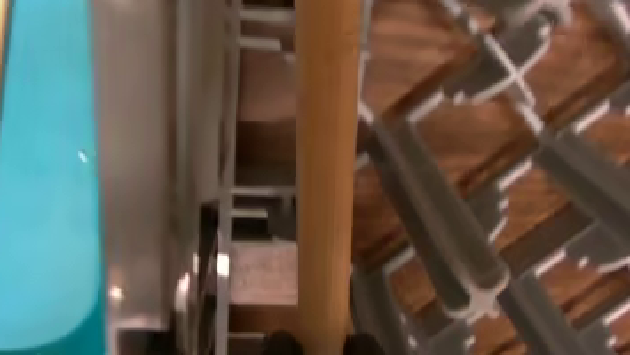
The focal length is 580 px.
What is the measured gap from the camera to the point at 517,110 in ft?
0.599

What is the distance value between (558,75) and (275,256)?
108 millimetres

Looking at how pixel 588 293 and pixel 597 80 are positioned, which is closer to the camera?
pixel 597 80

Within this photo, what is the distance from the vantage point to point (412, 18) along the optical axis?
16.6 centimetres

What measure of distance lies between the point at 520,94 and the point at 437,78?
27 mm

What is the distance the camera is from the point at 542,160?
18.6cm

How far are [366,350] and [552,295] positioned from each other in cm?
15.5

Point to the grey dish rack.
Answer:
(609, 194)

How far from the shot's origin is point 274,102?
175mm

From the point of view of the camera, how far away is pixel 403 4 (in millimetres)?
164

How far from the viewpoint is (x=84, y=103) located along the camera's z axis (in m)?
0.172

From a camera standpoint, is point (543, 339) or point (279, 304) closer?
point (543, 339)

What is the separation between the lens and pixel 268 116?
17.7 centimetres

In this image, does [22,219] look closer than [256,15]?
No

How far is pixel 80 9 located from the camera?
0.160 metres

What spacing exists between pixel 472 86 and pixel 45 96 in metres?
0.127

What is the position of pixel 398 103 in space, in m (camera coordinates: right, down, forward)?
(0.026, -0.023, 0.176)

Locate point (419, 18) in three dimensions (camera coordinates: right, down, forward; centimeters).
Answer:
(3.0, -4.6, 16.6)
